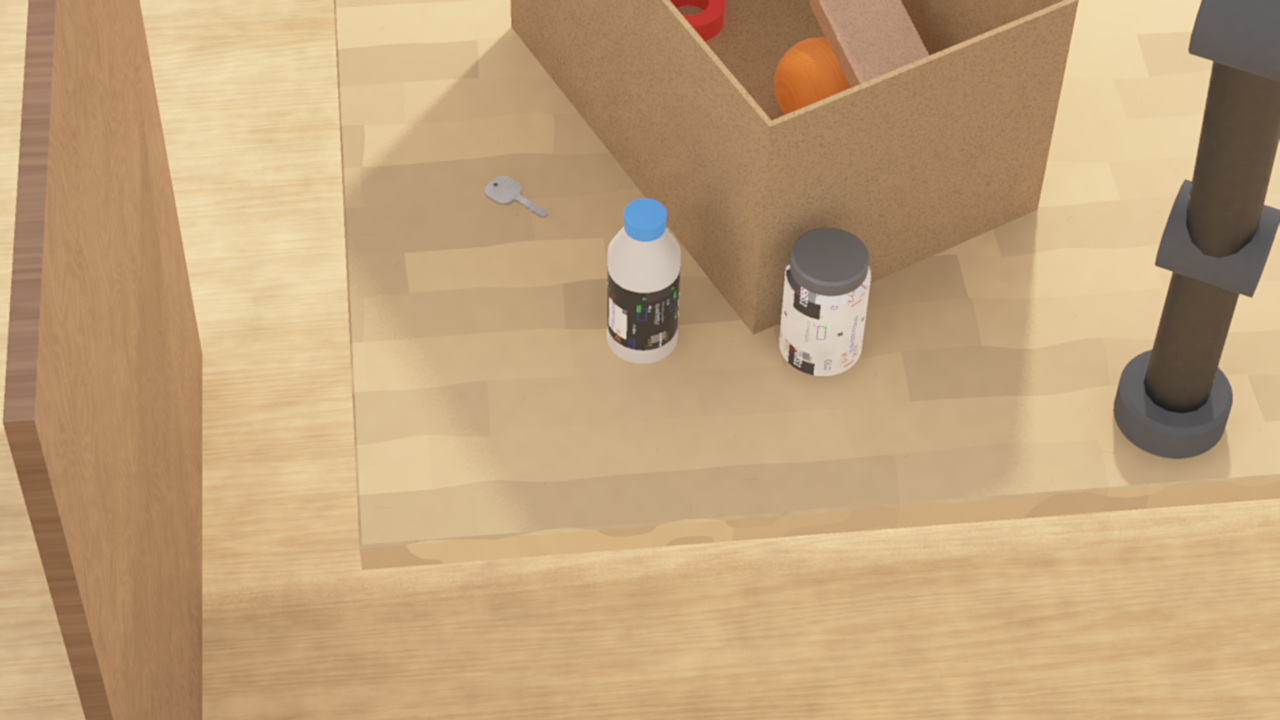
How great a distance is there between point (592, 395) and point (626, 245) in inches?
4.88

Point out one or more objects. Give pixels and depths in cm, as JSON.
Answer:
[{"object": "bottle", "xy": [643, 285], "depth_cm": 185.9}, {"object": "key", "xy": [510, 194], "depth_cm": 202.8}]

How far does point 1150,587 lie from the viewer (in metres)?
2.736

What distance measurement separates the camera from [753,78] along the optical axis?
2.115 meters

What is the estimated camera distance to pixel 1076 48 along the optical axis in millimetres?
2147

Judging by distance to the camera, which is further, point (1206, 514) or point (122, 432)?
point (1206, 514)

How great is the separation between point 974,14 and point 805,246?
0.264m

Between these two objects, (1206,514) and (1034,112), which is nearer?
(1034,112)

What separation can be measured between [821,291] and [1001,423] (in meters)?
0.172

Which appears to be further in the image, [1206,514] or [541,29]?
[1206,514]

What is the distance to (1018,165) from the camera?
197.3 cm

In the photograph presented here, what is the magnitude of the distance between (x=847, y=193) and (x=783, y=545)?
937mm

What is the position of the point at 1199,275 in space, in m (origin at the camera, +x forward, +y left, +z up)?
(1.743, -0.373, 0.056)

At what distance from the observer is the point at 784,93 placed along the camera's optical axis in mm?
2039

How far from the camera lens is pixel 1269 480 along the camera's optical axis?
6.146 ft

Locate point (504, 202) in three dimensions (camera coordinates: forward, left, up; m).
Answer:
(2.023, 0.105, 0.122)

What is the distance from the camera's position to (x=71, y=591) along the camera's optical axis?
180.5cm

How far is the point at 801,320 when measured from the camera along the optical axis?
187.5 centimetres
